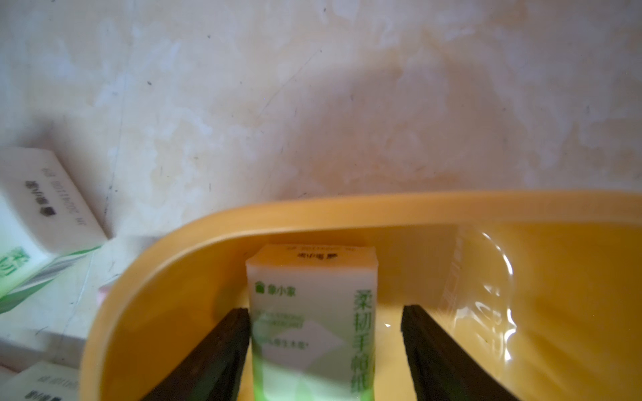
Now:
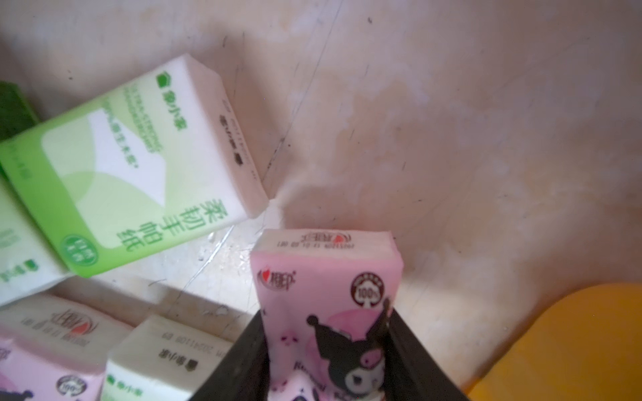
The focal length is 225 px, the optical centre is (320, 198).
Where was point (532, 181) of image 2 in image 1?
[322, 175]
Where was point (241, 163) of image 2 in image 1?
[52, 214]
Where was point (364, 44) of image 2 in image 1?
[151, 100]
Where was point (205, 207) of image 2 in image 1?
[12, 254]
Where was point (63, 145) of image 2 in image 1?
out of view
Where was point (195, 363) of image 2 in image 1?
[58, 399]
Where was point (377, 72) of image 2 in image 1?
[167, 118]
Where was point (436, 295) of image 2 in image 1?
hidden
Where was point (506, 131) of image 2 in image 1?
[283, 138]
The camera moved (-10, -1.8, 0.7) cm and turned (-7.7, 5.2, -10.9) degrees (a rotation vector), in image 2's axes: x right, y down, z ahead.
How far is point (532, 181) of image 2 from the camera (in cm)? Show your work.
Same point in image 1: (322, 175)
Lens distortion: small
With the camera's turn undone = (322, 175) rotated by (7.7, -5.2, 10.9) degrees = (309, 143)
Parallax in x = 309 - 532 = -223 px
Pixels from centre = 309 - 320 = -11 px
Depth = (focal length * move right - pixels from centre * move ahead) / parallax = (225 * (-10) - (-11) * 0.7) / (-223) = (-2250 - (-7.7)) / (-223) = -2242.3 / (-223) = 10.1 cm
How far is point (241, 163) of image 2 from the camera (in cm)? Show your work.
Same point in image 1: (52, 214)
Lens distortion: small
With the camera's turn undone = (52, 214) rotated by (7.7, -5.2, 10.9) degrees = (-3, 123)
Parallax in x = -3 - 241 = -244 px
Pixels from centre = -3 - 320 = -323 px
Depth = (focal length * move right - pixels from centre * move ahead) / parallax = (225 * (-10) - (-323) * 0.7) / (-244) = (-2250 - (-226.1)) / (-244) = -2023.9 / (-244) = 8.3 cm
